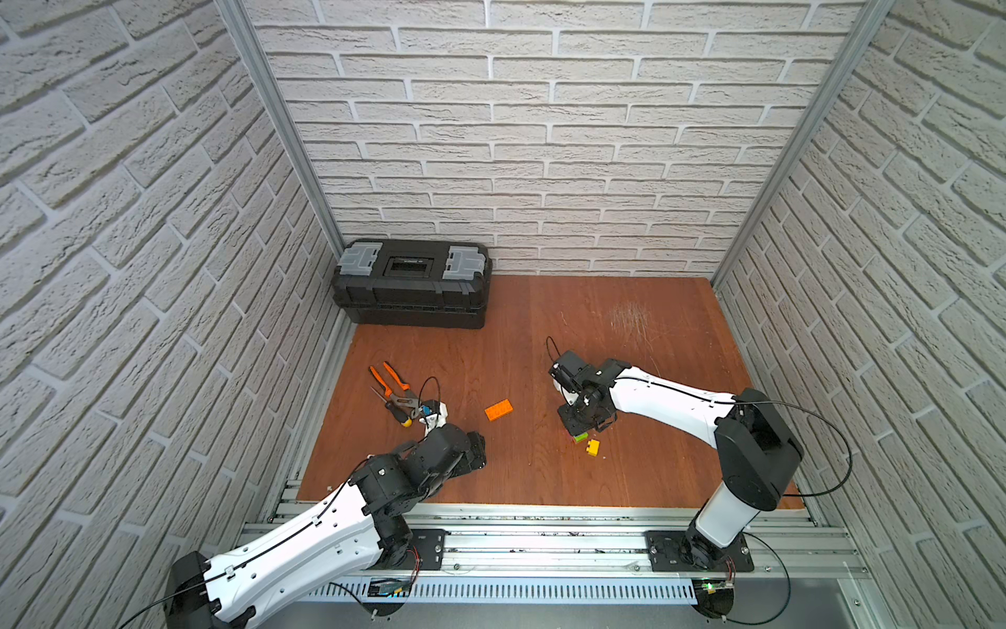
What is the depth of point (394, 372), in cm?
99.6
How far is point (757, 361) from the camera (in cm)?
106.5
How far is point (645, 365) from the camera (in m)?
1.037
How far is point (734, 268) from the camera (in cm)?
118.2
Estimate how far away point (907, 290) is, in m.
0.650
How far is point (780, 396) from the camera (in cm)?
97.2
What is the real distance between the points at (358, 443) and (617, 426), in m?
0.622
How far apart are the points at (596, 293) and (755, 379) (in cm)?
50.7
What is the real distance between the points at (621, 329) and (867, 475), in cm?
59.6
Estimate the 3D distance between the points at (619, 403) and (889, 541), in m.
0.584
